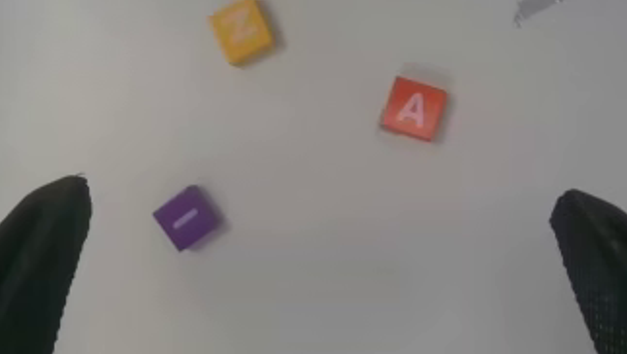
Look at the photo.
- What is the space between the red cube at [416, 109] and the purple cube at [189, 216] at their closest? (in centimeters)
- 10.9 centimetres
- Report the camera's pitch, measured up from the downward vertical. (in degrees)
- 5°
